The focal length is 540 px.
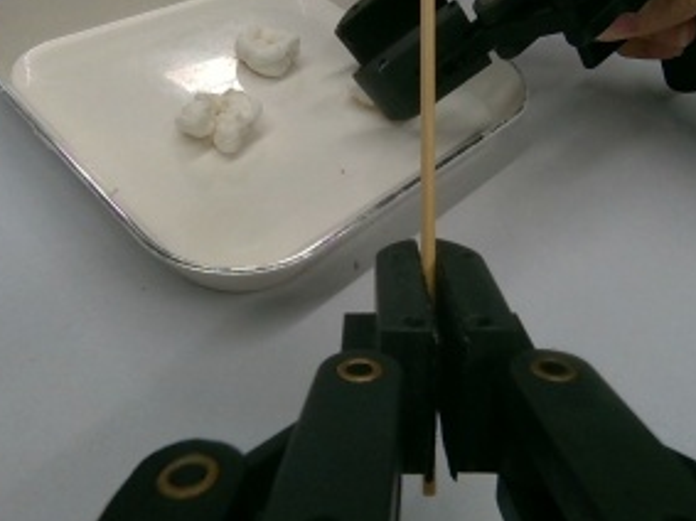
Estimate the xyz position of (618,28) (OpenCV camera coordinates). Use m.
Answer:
(0.089, -0.076, 0.171)

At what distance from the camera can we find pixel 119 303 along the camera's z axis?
0.457 ft

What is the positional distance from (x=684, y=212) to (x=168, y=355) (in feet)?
0.589

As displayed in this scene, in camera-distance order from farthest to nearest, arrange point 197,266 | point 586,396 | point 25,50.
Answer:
point 25,50 → point 197,266 → point 586,396

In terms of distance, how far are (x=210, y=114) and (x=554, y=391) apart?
0.462 ft

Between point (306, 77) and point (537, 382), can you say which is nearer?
point (537, 382)

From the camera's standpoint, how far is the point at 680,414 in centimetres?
13.8

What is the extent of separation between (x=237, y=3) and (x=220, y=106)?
84mm

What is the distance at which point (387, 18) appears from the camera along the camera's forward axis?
19.3cm

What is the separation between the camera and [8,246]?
5.72 inches

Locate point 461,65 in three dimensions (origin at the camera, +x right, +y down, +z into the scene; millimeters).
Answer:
(36, -63, 169)

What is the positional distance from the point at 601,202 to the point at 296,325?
11.9 centimetres

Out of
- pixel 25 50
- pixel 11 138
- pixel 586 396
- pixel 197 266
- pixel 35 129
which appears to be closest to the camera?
pixel 586 396

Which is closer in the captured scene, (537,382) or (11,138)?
(537,382)

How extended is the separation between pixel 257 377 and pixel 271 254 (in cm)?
3.7

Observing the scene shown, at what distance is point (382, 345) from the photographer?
0.244 ft

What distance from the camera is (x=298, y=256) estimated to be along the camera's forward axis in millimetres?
131

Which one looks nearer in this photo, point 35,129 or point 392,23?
point 35,129

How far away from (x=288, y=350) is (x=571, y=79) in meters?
0.182

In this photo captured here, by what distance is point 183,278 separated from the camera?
0.146m

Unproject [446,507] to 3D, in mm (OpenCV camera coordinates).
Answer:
(22, 55, 118)

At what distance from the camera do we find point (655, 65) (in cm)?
25.0

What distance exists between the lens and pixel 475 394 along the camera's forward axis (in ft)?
0.233
